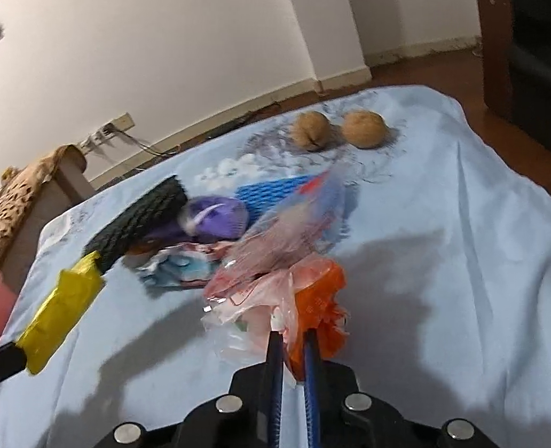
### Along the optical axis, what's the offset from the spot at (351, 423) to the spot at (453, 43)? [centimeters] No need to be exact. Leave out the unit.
159

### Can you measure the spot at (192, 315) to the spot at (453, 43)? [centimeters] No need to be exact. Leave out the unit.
224

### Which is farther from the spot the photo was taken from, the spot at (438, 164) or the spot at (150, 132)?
spot at (150, 132)

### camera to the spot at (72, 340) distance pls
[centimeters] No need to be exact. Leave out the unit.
23

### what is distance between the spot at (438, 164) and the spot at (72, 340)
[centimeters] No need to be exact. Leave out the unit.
33

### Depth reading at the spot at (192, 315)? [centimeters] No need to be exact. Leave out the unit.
21

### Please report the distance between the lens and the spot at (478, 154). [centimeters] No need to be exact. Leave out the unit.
21

